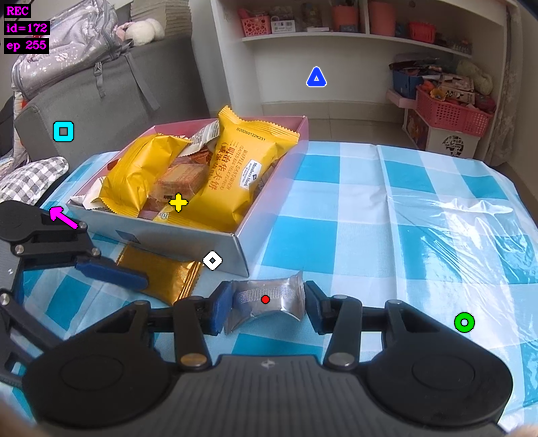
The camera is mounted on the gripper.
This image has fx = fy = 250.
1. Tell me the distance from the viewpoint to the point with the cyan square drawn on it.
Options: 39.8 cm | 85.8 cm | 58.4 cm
39.8 cm
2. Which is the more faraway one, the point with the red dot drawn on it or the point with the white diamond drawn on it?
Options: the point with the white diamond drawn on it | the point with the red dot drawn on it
the point with the white diamond drawn on it
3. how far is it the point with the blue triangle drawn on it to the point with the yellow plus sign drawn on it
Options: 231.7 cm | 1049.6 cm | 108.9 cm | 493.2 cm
108.9 cm
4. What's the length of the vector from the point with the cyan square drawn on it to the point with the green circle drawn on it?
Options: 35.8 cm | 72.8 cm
72.8 cm
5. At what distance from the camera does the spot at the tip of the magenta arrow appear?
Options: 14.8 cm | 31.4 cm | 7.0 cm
31.4 cm
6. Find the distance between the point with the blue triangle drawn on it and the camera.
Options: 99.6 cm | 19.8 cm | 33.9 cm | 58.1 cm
99.6 cm
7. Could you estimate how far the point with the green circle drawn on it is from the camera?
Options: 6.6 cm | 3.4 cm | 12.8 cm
12.8 cm
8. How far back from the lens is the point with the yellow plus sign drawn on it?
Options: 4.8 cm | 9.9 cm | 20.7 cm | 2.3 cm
20.7 cm
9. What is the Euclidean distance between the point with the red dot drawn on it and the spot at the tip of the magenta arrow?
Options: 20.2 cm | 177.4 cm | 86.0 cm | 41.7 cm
41.7 cm
